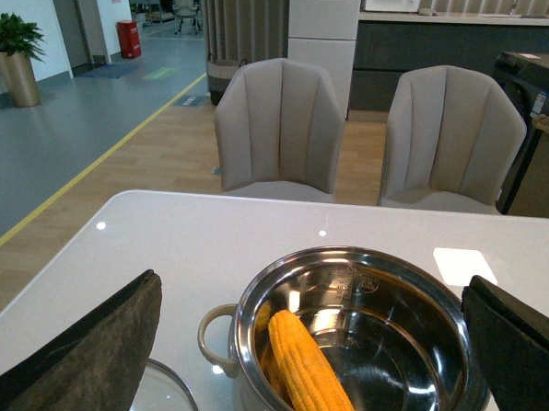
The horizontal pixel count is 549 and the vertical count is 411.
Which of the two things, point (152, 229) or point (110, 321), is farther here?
point (152, 229)

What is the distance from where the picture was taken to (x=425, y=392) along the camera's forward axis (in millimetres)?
372

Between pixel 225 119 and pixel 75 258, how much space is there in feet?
2.667

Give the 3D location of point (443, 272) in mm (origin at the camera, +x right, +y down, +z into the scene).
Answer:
(292, 116, 630)

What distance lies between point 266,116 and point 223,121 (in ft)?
0.572

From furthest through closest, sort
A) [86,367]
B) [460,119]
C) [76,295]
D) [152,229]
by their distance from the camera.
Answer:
[460,119] → [152,229] → [76,295] → [86,367]

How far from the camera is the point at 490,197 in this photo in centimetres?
130.0

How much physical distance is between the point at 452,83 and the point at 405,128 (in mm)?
220

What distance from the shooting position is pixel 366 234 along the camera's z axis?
0.717m

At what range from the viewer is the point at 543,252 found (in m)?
0.680

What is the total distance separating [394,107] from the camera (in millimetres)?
1244

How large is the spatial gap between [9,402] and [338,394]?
31.1 cm

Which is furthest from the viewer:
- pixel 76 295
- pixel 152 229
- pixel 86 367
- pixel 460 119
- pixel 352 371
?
pixel 460 119

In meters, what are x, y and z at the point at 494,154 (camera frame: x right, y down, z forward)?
(0.745, -0.172, 1.233)

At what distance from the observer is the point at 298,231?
0.724 meters

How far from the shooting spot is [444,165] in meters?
1.338

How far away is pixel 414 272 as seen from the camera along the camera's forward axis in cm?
41.2

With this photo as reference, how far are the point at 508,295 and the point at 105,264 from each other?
654 mm

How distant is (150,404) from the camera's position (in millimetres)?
419

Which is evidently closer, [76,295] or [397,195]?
[76,295]

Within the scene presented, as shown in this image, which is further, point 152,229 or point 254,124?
point 254,124

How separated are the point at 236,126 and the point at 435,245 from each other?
2.906 ft

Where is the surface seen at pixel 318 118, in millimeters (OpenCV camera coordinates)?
(158, -316, 1328)
